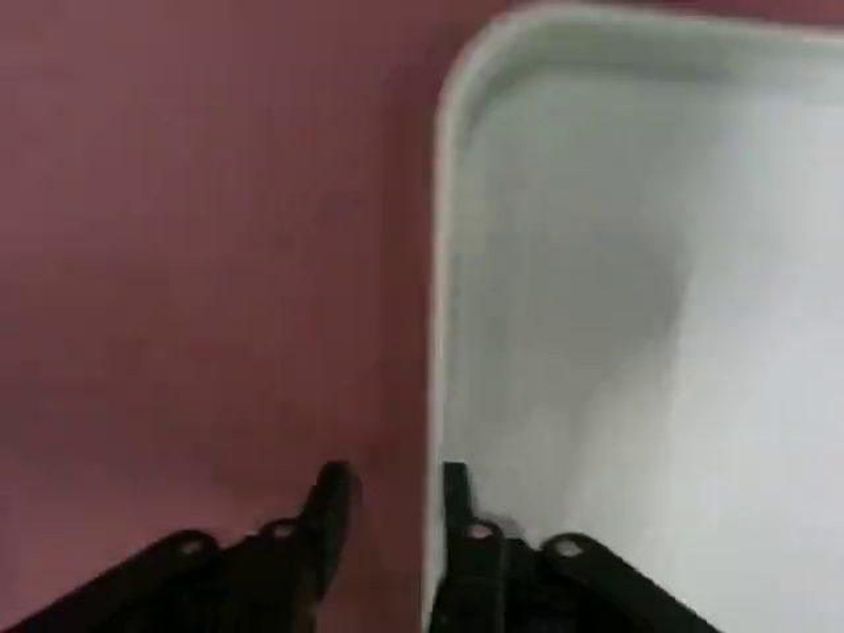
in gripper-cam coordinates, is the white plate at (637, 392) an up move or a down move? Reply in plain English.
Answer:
Up in the wrist-cam view.
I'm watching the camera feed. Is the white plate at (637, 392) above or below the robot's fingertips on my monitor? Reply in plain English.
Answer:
The white plate at (637, 392) appears above the robot's fingertips in the image.
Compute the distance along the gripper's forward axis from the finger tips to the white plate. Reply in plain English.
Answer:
Estimated 1.0in.
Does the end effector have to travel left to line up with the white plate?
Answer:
No.
